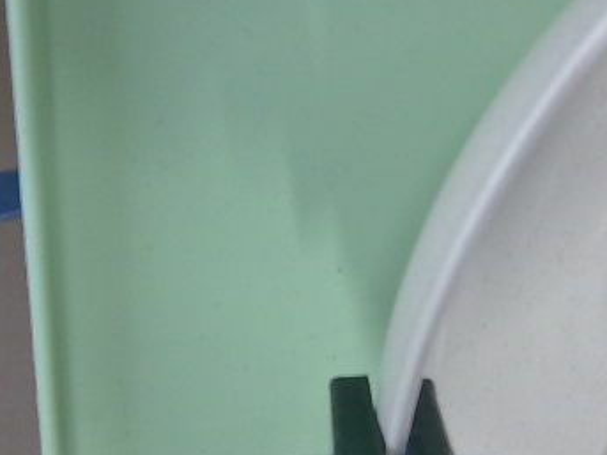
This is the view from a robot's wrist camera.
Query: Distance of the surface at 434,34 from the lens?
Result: 18.9 cm
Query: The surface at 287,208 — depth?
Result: 18.8 cm
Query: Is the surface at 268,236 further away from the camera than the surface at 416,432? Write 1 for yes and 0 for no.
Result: 1
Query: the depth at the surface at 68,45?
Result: 15.9 cm
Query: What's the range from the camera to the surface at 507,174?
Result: 15.3 cm
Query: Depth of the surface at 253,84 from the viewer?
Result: 17.6 cm
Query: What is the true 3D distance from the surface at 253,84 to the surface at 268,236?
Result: 3.5 cm
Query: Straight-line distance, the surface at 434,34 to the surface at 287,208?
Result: 5.2 cm
